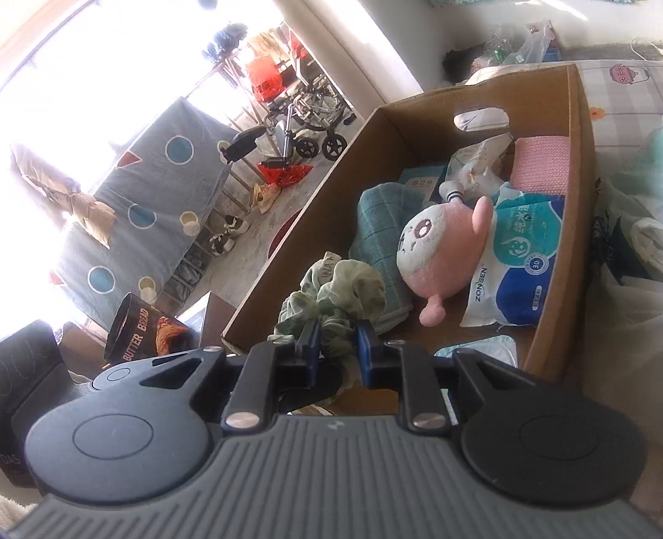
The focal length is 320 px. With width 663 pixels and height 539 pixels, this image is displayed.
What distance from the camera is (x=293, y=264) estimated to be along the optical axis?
36.1 centimetres

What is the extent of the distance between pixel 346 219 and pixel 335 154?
1.58 metres

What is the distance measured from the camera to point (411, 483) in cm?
4.1

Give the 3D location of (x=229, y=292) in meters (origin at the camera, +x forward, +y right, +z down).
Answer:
(1.841, -0.615, 0.140)

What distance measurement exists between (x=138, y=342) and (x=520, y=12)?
2.21m

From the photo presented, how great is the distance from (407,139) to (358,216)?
18.9cm

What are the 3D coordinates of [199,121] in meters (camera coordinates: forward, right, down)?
(2.091, -1.024, -1.122)

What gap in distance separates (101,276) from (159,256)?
0.49 m

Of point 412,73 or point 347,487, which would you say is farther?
point 412,73

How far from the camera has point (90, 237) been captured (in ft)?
5.83

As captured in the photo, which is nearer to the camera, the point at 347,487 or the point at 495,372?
the point at 347,487

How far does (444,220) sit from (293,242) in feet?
0.56

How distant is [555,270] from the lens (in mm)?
143

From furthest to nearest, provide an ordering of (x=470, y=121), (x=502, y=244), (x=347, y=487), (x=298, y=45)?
(x=298, y=45)
(x=470, y=121)
(x=502, y=244)
(x=347, y=487)

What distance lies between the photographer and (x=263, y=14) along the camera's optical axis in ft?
6.30

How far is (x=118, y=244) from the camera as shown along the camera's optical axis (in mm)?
1912

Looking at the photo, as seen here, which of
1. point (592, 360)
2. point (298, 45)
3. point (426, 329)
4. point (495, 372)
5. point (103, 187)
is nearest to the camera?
point (495, 372)

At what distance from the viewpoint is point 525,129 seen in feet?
1.00

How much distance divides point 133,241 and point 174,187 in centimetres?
50.1

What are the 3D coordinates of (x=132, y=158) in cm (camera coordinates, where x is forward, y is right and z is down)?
(187.8, -146.3, -78.6)

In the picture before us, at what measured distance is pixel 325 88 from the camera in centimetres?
172.7

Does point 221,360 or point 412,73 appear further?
point 412,73

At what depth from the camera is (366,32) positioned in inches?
48.70
